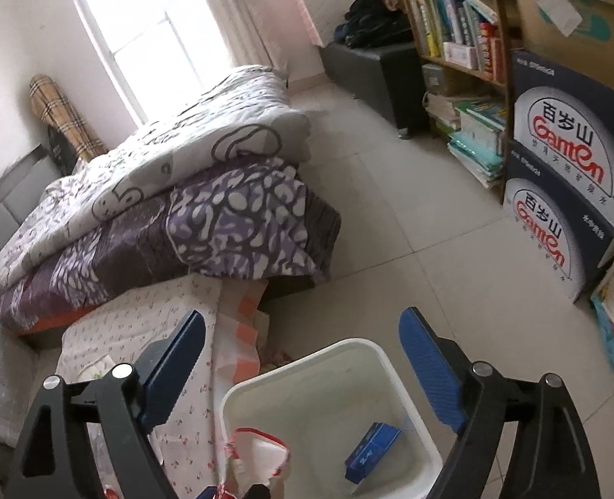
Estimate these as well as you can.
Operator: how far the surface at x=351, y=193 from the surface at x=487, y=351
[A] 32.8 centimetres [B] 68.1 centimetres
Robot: [B]
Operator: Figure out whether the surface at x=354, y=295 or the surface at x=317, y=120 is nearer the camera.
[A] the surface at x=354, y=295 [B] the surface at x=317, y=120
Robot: [A]
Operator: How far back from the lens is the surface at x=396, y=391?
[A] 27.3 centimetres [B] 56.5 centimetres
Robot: [A]
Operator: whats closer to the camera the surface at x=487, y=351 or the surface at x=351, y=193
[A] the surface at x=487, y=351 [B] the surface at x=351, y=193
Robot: [A]
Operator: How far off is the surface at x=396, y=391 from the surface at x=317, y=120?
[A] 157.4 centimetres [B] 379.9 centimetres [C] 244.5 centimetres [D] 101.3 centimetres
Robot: [A]
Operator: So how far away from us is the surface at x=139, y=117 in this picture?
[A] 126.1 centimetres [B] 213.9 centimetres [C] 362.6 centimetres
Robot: [B]
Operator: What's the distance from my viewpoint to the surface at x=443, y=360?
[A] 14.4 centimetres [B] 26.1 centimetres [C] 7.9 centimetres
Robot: [C]
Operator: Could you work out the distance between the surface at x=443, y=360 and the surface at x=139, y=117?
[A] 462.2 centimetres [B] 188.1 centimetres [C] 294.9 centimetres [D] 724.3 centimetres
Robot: [C]
